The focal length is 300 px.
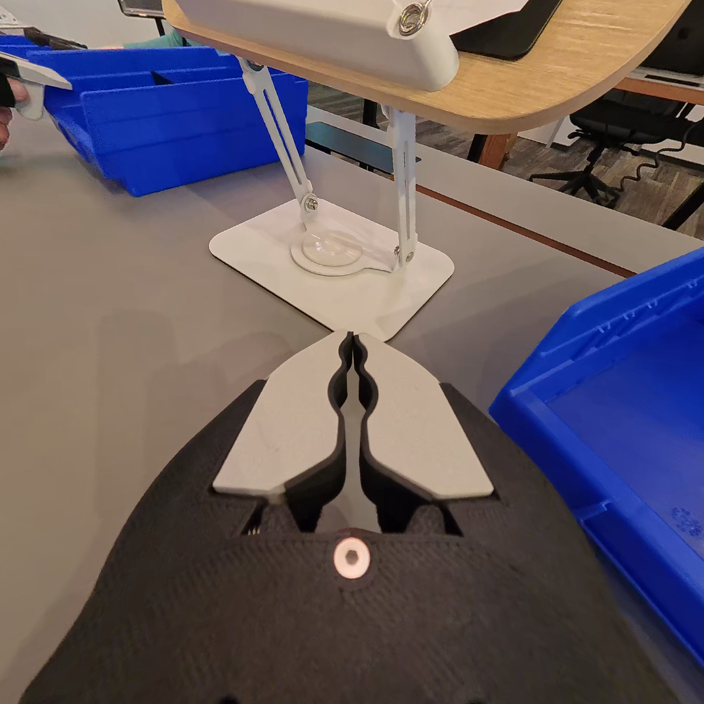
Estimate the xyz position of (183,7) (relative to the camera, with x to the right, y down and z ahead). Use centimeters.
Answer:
(-11.3, -23.1, 19.8)

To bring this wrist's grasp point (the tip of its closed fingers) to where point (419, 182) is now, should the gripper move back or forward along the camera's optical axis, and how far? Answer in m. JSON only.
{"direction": "forward", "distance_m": 0.304}

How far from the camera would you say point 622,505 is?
0.129 metres

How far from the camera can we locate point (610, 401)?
8.69 inches

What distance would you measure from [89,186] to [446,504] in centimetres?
53.2

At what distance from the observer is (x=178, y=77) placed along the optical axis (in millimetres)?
459

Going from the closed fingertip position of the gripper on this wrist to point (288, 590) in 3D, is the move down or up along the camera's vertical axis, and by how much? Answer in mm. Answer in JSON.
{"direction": "down", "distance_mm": 45}

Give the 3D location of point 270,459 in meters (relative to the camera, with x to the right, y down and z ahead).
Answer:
(-0.020, 0.026, 0.071)

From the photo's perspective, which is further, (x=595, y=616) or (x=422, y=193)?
(x=422, y=193)

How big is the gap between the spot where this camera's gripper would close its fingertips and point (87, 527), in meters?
0.170

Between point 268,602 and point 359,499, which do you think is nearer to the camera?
point 268,602

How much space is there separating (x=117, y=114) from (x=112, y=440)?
328 mm

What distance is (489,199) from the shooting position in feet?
1.405

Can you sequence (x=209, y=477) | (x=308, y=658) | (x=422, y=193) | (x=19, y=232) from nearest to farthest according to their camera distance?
(x=308, y=658)
(x=209, y=477)
(x=19, y=232)
(x=422, y=193)

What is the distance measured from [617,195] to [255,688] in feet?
10.527

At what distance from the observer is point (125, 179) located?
1.117ft

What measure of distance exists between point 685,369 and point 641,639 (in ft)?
0.701

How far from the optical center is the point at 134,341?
0.754ft

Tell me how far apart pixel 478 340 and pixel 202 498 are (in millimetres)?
241

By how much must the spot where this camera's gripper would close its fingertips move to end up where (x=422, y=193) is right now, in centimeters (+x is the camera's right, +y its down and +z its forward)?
(10.1, -22.0, 27.9)

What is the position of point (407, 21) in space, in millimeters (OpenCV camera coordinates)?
(22, -130, 116)

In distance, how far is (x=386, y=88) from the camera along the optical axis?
0.464 feet

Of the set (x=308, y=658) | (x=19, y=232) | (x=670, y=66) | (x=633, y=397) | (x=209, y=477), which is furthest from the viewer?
(x=670, y=66)

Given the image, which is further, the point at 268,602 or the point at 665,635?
the point at 665,635

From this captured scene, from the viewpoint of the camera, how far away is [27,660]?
123mm

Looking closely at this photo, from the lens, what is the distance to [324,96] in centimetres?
368.2

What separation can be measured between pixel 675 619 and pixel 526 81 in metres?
0.226
